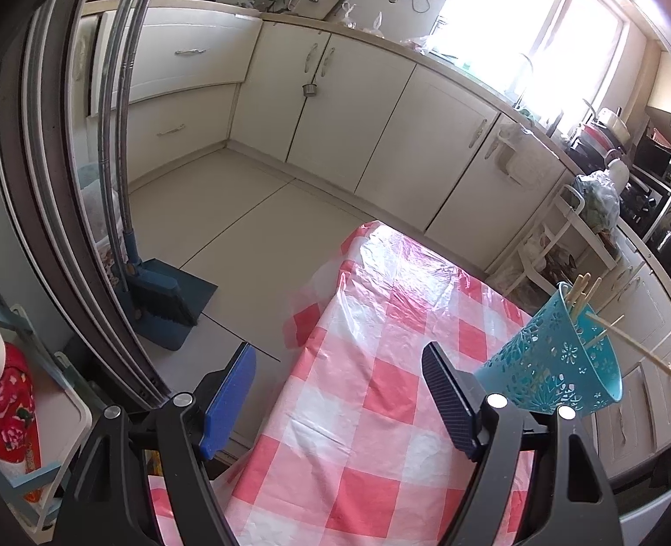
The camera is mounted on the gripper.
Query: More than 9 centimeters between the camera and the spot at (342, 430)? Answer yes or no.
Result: yes
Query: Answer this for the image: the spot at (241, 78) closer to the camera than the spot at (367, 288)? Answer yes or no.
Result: no
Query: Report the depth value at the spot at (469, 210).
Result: Estimated at 103.5 centimeters.
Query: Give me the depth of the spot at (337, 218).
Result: 116.5 centimeters from the camera.
